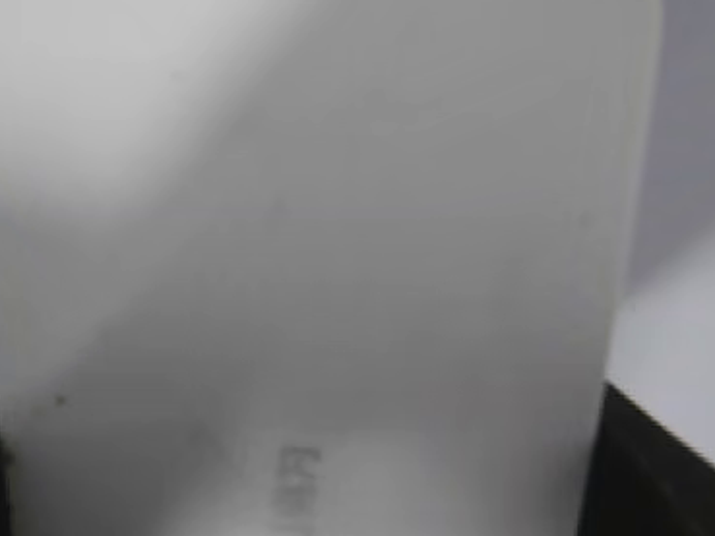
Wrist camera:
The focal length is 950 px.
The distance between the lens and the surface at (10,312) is 9.3cm.
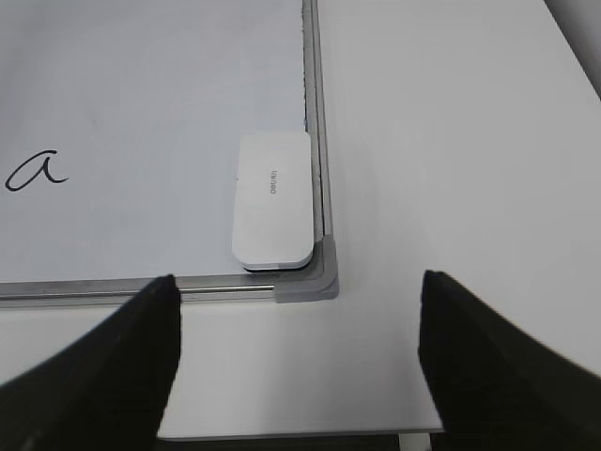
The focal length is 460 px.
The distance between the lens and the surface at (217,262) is 36.1cm.
